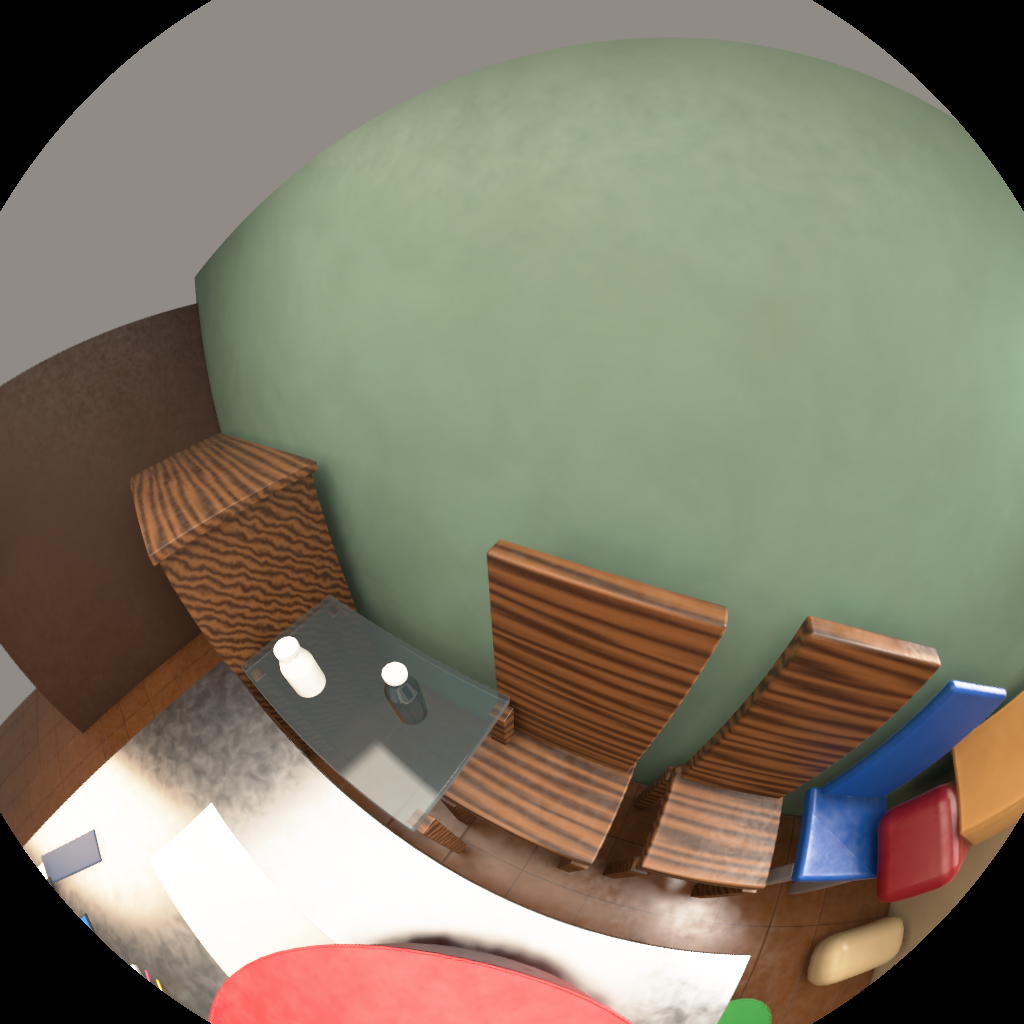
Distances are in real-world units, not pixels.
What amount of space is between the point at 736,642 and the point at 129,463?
2.997m

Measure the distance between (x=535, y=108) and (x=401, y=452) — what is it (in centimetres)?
93.6

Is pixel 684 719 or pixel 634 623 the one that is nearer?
pixel 634 623

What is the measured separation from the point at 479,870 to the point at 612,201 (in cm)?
209.0

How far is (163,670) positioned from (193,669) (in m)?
0.334

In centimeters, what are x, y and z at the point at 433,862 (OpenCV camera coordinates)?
(-18.6, 83.2, 54.3)

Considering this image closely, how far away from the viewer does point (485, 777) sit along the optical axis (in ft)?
3.075

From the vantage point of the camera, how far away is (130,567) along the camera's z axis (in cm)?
134.5

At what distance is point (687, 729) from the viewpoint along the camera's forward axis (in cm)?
93.9

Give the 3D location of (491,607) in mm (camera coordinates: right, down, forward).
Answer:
(-47, 219, 801)

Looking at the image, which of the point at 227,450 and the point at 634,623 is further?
the point at 227,450

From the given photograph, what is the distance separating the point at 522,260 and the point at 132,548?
267.7cm

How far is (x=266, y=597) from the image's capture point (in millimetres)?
1064

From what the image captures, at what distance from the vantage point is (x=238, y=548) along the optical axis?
3.071 ft

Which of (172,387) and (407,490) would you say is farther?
(172,387)

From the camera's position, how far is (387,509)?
1141 mm

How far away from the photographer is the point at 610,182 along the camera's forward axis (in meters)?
0.417

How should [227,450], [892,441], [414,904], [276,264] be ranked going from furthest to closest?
1. [227,450]
2. [276,264]
3. [414,904]
4. [892,441]

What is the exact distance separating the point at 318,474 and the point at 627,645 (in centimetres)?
126.5

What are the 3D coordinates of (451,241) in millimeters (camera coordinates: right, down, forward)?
(-130, -580, 607)

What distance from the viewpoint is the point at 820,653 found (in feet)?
1.538

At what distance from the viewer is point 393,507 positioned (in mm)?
1118

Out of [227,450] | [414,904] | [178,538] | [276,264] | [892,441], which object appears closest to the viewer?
[892,441]
